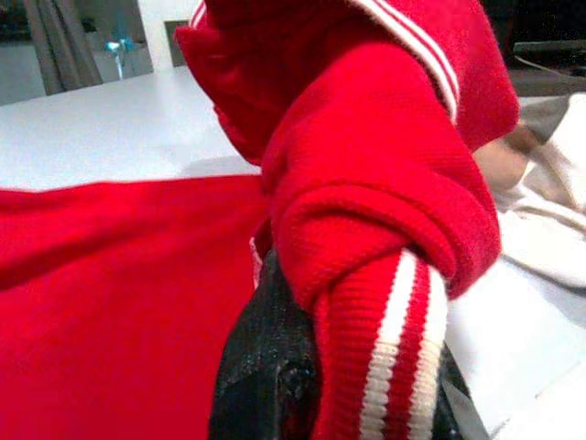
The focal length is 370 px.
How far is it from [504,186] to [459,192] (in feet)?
0.649

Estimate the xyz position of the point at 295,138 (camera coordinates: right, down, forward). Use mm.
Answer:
(1, -14, 69)

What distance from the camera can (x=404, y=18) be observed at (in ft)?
0.255

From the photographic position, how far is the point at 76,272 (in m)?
0.219

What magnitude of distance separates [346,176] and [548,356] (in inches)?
7.24

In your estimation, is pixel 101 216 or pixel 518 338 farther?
pixel 101 216

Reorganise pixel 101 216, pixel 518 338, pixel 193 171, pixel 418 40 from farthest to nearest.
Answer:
pixel 193 171
pixel 101 216
pixel 518 338
pixel 418 40

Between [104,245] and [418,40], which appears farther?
[104,245]

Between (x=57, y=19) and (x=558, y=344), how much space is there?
5.168ft

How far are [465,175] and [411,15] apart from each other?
0.040 meters

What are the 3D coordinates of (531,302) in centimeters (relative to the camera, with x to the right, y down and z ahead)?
(13.9, 5.0, 21.0)

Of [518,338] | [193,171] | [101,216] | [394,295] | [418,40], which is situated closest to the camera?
[394,295]

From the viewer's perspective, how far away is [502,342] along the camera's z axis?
186mm

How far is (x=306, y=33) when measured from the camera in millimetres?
103

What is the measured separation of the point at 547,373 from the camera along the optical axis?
6.64 inches

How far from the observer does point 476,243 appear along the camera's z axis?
0.061 meters

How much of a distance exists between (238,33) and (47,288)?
178 millimetres

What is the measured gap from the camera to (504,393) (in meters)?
0.161

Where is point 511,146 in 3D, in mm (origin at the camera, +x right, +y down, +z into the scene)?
(138, -43, 229)

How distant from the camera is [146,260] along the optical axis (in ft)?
0.739

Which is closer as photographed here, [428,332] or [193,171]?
[428,332]

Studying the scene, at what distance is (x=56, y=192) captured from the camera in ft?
1.001

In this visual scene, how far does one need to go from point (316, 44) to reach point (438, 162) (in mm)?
55
